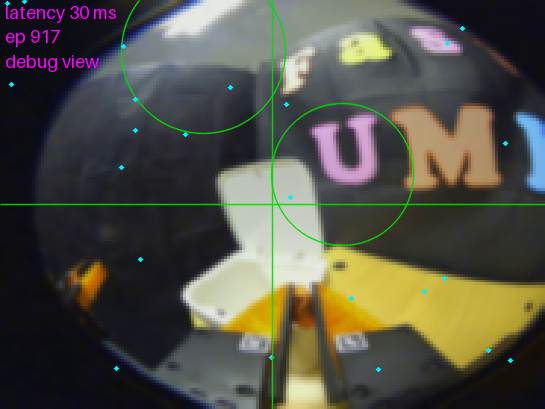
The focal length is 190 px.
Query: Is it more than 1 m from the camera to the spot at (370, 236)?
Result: no
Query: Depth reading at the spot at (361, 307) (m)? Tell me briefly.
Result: Depth: 0.425 m.
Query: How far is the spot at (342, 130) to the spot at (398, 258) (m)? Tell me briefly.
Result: About 0.650 m, straight-line.
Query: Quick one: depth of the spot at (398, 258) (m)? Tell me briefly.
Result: Close to 0.616 m.
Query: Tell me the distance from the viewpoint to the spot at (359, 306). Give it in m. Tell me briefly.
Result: Approximately 0.429 m.
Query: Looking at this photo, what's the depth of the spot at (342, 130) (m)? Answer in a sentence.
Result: The spot at (342, 130) sits about 0.677 m away.
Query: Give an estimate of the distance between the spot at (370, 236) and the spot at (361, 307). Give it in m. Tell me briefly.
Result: ~0.375 m
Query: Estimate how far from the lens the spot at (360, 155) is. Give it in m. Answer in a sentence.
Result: It's about 0.654 m away.
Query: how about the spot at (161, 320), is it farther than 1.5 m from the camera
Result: no
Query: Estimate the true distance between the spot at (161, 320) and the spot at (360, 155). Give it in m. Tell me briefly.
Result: Straight line: 1.578 m.
